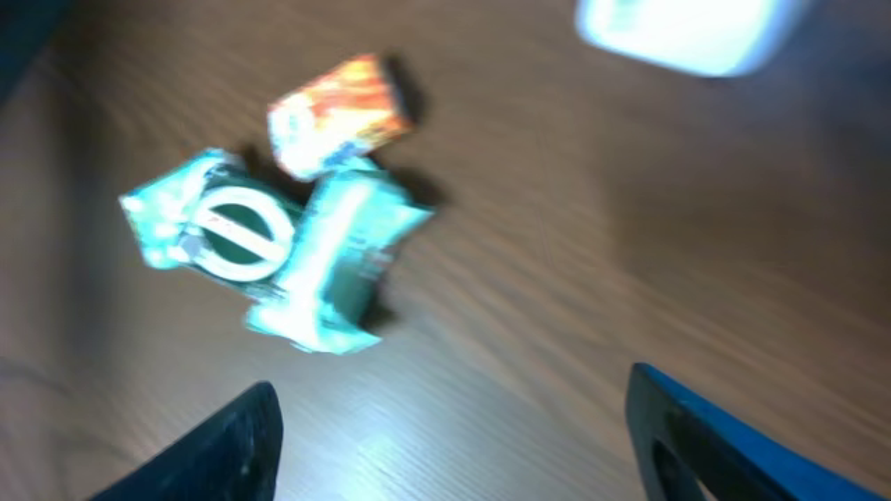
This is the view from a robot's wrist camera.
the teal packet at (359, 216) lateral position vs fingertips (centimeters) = left: 4.6
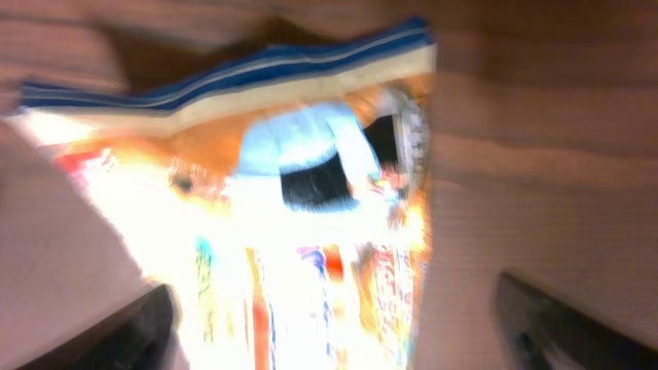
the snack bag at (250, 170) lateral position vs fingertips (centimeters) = left: 2.7
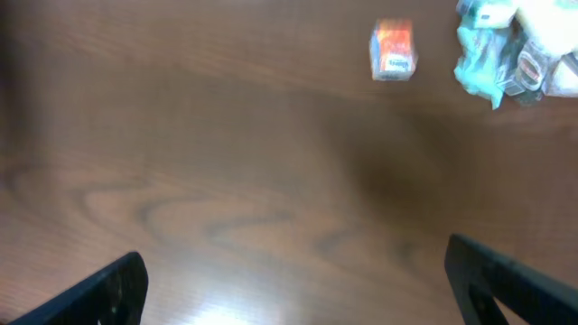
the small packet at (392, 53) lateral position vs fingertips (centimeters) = right: 14.6
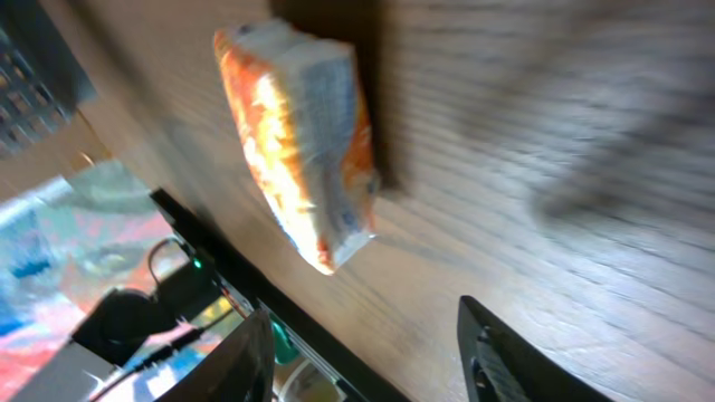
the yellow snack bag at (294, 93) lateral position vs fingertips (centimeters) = left: 1.4
